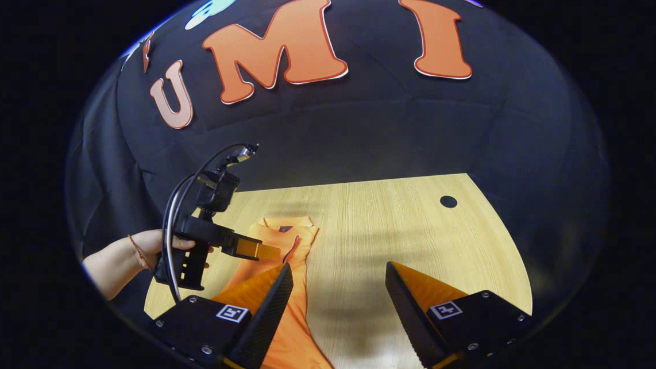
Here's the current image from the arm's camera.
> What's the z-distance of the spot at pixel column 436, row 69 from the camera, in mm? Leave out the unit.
314
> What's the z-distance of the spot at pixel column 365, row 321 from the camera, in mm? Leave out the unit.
238
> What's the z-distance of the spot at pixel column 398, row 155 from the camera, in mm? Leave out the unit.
538
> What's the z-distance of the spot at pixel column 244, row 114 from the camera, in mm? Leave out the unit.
466
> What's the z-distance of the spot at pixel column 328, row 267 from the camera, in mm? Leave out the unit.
370
